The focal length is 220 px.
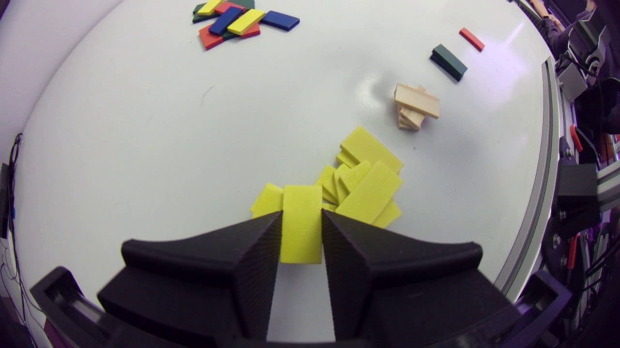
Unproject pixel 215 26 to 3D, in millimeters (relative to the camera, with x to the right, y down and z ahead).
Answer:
(-95, -146, 200)

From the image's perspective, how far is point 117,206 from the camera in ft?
0.495

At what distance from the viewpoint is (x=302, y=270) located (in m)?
0.133

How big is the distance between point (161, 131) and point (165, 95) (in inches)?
1.64

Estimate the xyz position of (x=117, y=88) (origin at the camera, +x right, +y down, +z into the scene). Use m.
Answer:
(-0.236, -0.090, 0.200)

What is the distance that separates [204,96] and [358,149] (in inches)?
5.56

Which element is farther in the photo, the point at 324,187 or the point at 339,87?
the point at 339,87

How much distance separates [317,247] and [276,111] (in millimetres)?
108

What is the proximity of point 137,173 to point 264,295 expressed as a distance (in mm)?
163

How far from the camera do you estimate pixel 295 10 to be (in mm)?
220

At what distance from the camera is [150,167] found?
0.531 ft

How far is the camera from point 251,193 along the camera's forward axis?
152 millimetres

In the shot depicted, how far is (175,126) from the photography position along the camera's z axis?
17.4cm

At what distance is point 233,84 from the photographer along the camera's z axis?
0.184 m

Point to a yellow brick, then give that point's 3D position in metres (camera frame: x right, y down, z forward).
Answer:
(301, 223), at (0.001, 0.039, 0.128)

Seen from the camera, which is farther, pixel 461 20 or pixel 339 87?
pixel 461 20

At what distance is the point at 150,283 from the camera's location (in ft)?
0.134

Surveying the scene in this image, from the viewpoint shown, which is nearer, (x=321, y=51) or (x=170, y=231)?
(x=170, y=231)
